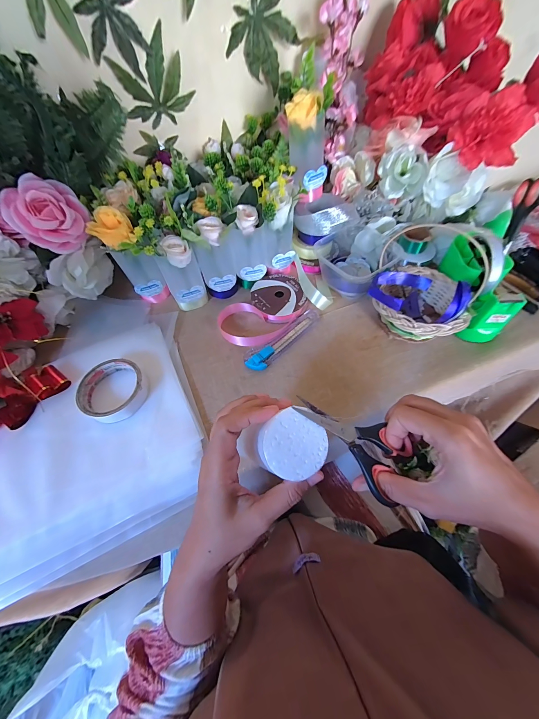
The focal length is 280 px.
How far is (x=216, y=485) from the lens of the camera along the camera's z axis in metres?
0.20

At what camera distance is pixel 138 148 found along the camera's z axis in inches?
18.19

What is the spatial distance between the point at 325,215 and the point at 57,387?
1.576 feet

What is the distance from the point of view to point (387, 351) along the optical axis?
0.41m

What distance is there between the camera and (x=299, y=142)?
42.1 cm

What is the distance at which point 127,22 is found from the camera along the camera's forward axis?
14.01 inches

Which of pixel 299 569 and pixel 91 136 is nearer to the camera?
pixel 299 569

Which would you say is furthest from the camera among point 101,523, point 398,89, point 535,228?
point 535,228

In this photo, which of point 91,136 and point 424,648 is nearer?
point 424,648

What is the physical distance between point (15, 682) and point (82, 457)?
2.009 feet

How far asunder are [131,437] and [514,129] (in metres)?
0.66

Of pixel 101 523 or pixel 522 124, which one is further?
pixel 522 124

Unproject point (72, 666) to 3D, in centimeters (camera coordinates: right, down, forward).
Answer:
(-36.4, 56.6, 51.3)

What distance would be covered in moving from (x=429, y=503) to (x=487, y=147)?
486 mm

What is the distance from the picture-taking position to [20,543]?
310mm

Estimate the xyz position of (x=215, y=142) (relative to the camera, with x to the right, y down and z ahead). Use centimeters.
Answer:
(-9.3, -37.4, 48.0)

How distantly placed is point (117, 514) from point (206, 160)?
0.53m

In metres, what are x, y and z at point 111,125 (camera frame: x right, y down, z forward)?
(-0.199, -0.294, 0.349)

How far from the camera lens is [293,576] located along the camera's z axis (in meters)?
0.32

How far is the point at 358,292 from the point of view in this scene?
45.9 cm

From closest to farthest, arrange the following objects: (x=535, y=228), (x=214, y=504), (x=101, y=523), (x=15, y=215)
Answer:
1. (x=214, y=504)
2. (x=101, y=523)
3. (x=15, y=215)
4. (x=535, y=228)

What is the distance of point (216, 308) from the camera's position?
0.48m

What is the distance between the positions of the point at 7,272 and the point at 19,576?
38.8cm
